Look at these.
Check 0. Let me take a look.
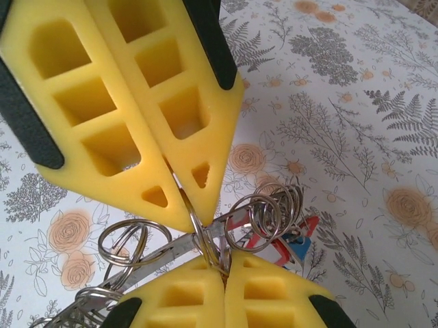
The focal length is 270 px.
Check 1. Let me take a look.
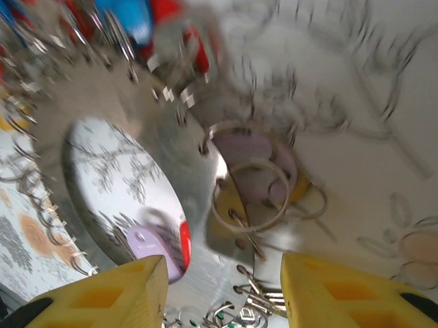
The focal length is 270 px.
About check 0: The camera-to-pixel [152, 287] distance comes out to 6.8 centimetres.
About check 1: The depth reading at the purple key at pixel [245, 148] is 9.2 centimetres.
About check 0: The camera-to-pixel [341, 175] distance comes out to 28.9 centimetres.
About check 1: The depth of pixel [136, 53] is 9.9 centimetres.
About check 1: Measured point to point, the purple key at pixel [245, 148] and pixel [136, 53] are 5.4 centimetres apart.
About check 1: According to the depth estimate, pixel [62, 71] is 11.9 centimetres from the camera.
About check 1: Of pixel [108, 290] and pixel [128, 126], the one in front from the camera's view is pixel [108, 290].
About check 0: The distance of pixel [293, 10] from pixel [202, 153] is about 48.1 centimetres.
